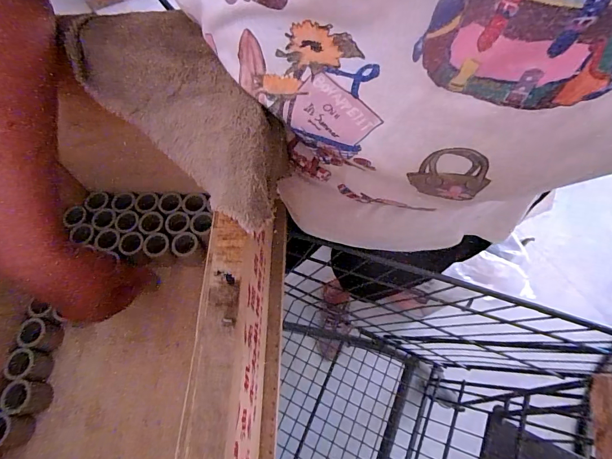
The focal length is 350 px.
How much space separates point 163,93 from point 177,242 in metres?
0.209

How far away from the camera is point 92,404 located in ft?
1.151

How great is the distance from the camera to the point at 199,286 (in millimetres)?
395

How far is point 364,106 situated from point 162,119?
0.458 feet

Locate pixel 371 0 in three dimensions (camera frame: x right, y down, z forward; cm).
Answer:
(2.6, -9.4, 14.6)

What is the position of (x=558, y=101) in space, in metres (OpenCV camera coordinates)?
(0.100, -0.051, 0.153)

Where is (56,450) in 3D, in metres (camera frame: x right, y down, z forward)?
(-0.259, 0.229, 0.332)

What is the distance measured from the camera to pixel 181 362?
372 mm

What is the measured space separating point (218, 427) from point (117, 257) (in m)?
0.331

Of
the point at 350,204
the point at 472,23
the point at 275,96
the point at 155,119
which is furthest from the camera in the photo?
the point at 350,204

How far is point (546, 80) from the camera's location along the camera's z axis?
147 millimetres

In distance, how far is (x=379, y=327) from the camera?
25.80 inches

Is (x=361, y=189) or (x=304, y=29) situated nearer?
(x=304, y=29)

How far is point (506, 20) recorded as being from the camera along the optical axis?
0.434 ft

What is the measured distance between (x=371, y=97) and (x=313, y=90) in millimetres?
31

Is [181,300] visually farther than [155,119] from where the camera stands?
Yes

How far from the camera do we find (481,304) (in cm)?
44.7

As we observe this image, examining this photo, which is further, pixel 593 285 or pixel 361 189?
pixel 593 285

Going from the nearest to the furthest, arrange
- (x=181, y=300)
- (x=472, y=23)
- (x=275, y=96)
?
(x=472, y=23), (x=275, y=96), (x=181, y=300)

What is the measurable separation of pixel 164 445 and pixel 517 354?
491mm

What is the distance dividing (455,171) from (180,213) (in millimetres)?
326

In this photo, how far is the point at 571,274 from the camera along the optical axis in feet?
4.752

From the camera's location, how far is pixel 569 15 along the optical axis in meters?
0.125
